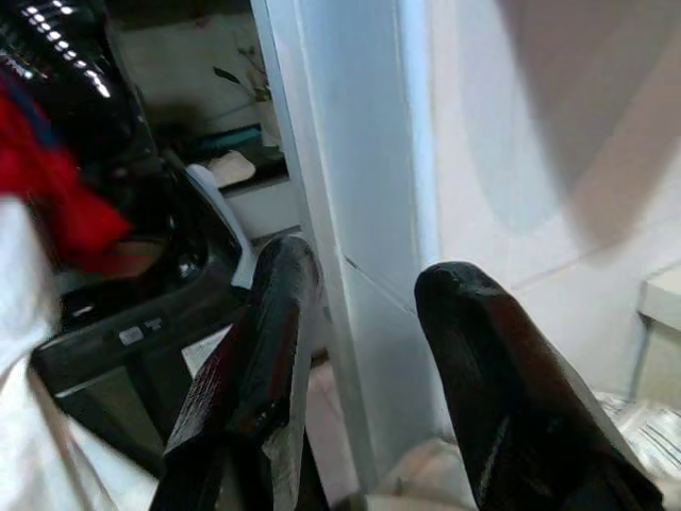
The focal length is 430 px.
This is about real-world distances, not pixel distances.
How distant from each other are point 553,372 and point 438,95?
0.615 ft

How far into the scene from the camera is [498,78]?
0.758 ft

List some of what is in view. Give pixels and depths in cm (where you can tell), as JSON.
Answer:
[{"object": "white pillar", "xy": [351, 159], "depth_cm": 31.2}, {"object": "washer", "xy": [128, 331], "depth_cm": 41.7}, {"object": "red cloth", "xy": [48, 186]}]

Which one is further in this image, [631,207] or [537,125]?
[631,207]

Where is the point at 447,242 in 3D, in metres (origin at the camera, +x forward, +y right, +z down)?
(0.261, 0.068, -0.002)

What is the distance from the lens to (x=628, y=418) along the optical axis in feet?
0.84

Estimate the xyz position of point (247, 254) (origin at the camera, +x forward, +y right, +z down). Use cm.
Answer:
(48.3, -10.2, 1.0)

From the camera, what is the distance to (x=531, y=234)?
28.9 cm

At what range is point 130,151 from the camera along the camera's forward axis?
72.5cm

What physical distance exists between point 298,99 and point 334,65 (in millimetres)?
62

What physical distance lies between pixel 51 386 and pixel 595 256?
0.48 meters

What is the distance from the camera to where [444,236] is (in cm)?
25.9

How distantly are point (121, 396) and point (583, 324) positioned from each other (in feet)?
1.44

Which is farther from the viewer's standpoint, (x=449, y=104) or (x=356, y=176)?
(x=356, y=176)

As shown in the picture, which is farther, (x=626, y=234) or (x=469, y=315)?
(x=626, y=234)

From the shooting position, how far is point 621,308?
1.220 ft

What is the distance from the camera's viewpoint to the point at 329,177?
0.37 meters

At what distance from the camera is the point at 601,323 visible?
1.204ft
